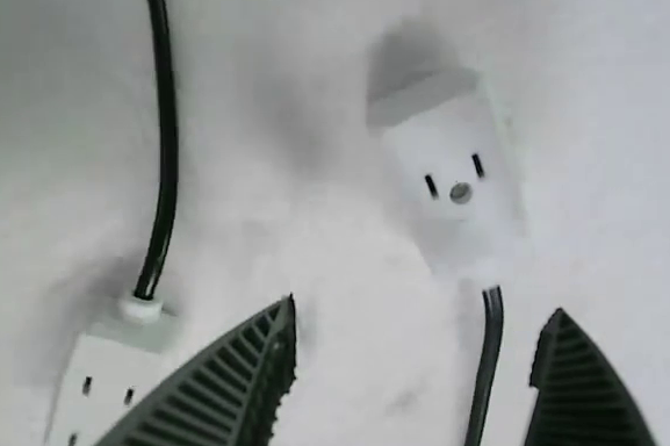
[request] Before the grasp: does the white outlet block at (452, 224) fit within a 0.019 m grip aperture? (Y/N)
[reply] N.
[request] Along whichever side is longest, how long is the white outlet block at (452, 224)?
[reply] 5.7 cm.
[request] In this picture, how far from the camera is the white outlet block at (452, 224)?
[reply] 15.5 cm.
